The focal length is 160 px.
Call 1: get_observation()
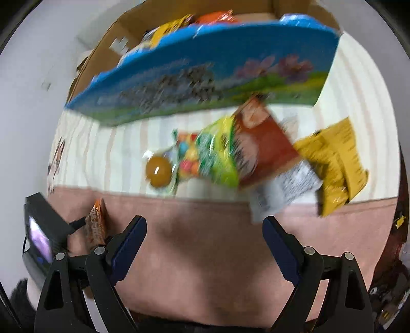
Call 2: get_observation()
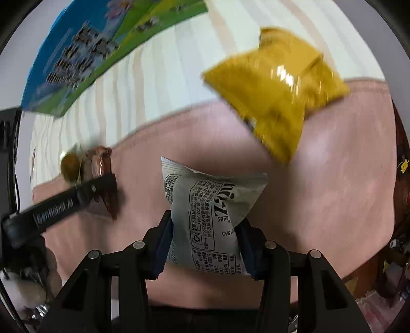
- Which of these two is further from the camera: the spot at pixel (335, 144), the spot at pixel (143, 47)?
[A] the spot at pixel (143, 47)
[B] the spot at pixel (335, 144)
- [A] the spot at pixel (143, 47)
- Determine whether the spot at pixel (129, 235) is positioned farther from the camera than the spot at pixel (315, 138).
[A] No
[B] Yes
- [B] Yes
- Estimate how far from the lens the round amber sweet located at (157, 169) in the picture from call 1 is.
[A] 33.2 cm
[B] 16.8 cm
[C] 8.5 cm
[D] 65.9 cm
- [B] 16.8 cm
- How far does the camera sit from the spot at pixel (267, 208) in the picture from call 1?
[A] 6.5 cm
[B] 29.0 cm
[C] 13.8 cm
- [C] 13.8 cm
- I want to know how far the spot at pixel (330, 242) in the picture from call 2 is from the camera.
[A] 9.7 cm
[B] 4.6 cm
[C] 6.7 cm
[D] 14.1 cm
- [A] 9.7 cm
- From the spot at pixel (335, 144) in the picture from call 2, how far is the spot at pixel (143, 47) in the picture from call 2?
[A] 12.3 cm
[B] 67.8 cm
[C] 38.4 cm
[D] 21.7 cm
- [D] 21.7 cm
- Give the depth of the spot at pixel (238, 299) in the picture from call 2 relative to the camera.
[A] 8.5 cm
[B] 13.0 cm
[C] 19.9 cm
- [B] 13.0 cm
